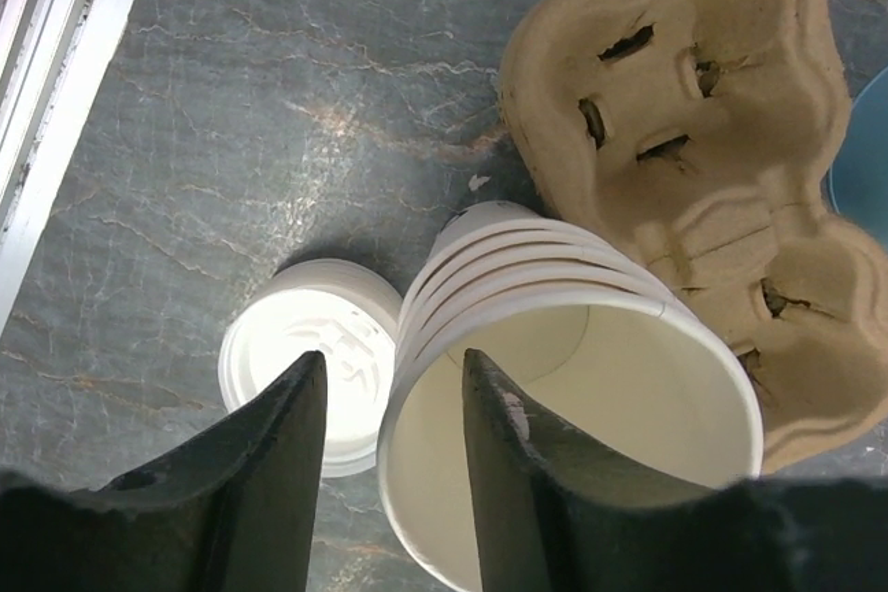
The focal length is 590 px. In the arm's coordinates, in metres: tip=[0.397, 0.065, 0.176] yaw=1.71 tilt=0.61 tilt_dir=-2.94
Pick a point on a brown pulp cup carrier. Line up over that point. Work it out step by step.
Brown pulp cup carrier: at (674, 97)
Going straight down, the gripper lands at: (392, 365)
Offset right in the picture ≈ 0.109 m
Offset up in the picture ≈ 0.067 m
Picture right, in the arm's axes = (cos(yaw), sin(yaw)) = (cos(1.71), sin(1.71)) = (-0.139, 0.990)
Picture up, in the arm's axes = (-sin(yaw), cos(yaw)) = (-0.990, -0.139)
Move = offset right · picture right + offset up · picture up = 0.109 · (-0.139, 0.990) + 0.067 · (-0.990, -0.139) = (-0.081, 0.099) m
New position = tip + move = (0.397, 0.065) + (-0.081, 0.099) = (0.316, 0.164) m
Length of the move = √((-0.081)² + 0.099²) = 0.128 m
Lined up before the move (within 0.02 m)? 0.128 ≥ 0.02, so no
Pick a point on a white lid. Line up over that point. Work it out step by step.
White lid: at (324, 309)
Going straight down, the gripper lands at: (392, 365)
Offset right in the picture ≈ -0.036 m
Offset up in the picture ≈ -0.020 m (measured in the arm's xy plane; from this camera angle, the point appears above the landing spot)
Picture right, in the arm's axes = (cos(yaw), sin(yaw)) = (cos(1.71), sin(1.71)) = (-0.139, 0.990)
Picture up, in the arm's axes = (-sin(yaw), cos(yaw)) = (-0.990, -0.139)
Move = offset right · picture right + offset up · picture up = -0.036 · (-0.139, 0.990) + (-0.020) · (-0.990, -0.139) = (0.025, -0.033) m
New position = tip + move = (0.397, 0.065) + (0.025, -0.033) = (0.422, 0.032) m
Length of the move = √(0.025² + (-0.033)²) = 0.041 m
Lined up before the move (within 0.02 m)? 0.041 ≥ 0.02, so no
